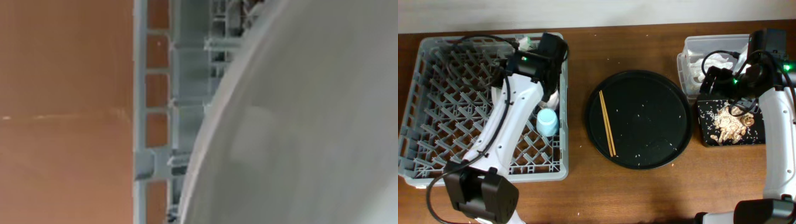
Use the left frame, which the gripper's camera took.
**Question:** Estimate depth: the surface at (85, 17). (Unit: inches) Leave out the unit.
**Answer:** 23.8

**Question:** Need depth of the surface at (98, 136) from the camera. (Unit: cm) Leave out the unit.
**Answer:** 62.9

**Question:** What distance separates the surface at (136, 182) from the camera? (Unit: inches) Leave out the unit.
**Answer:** 18.3

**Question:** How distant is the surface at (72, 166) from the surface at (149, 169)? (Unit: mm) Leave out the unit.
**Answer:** 190

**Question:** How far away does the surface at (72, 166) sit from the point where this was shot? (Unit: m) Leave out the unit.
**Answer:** 0.616

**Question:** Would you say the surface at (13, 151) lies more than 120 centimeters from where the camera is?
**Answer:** no

